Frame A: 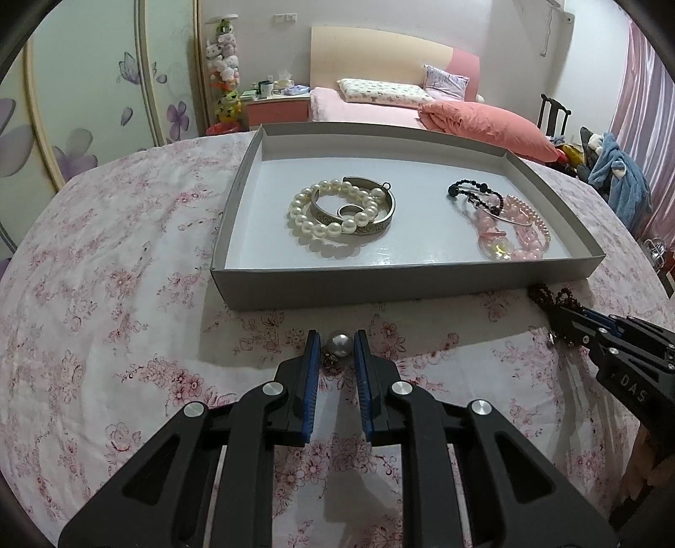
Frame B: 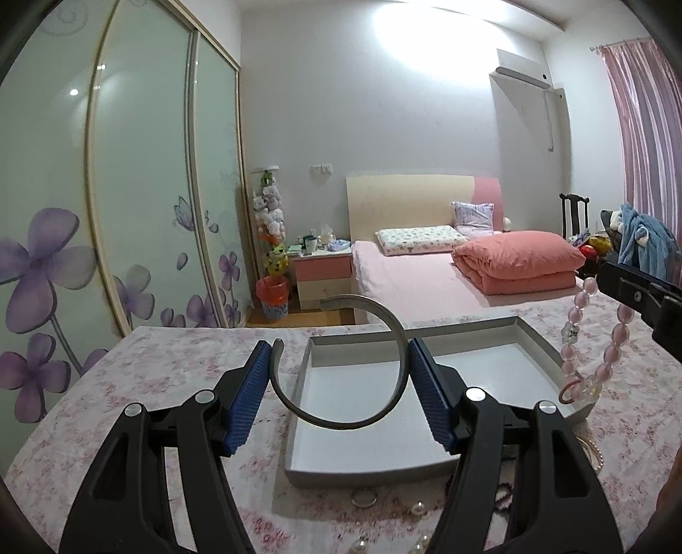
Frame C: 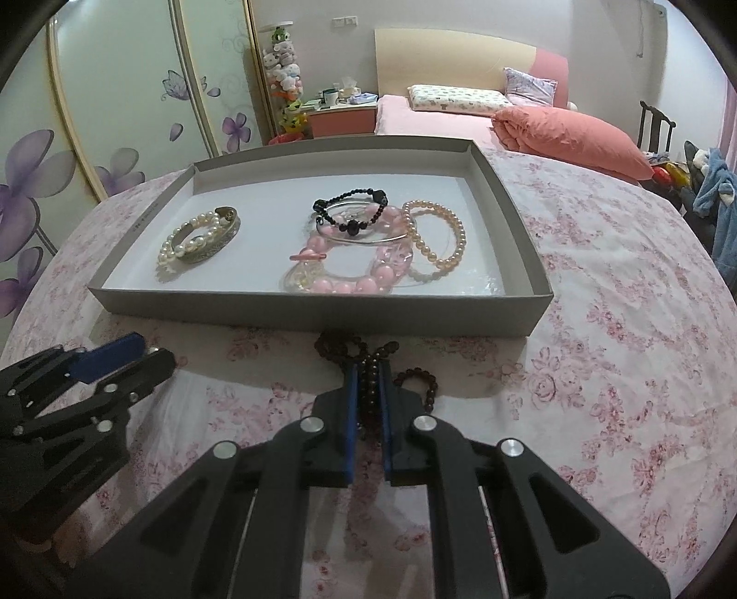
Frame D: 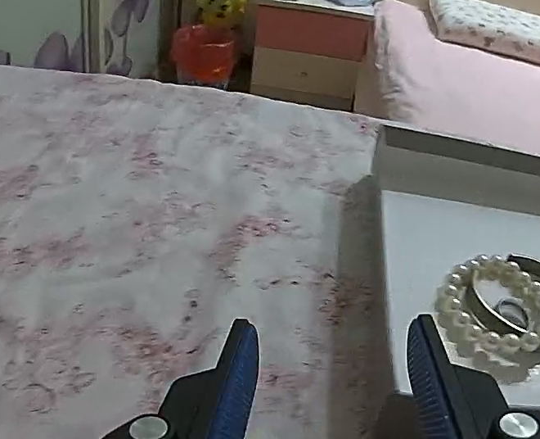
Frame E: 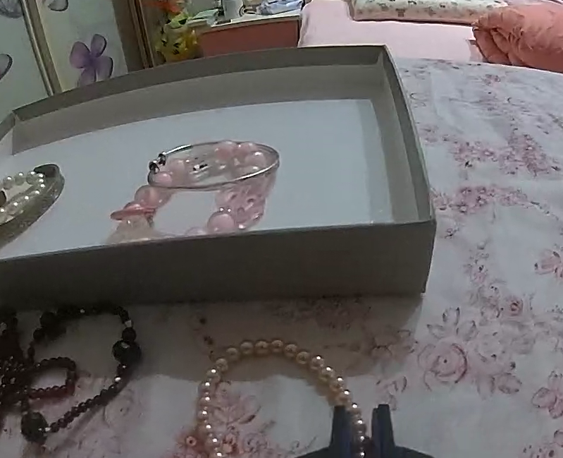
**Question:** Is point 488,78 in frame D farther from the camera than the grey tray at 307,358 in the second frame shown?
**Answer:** Yes.

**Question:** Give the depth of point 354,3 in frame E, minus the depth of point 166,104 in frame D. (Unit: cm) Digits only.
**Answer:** 122.6

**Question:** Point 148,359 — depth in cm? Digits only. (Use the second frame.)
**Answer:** 34.6

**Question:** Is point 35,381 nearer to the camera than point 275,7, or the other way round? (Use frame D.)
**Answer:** point 35,381

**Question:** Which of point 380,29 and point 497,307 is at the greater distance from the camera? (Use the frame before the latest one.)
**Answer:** point 380,29

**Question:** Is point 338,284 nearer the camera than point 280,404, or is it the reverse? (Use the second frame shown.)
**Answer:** point 280,404

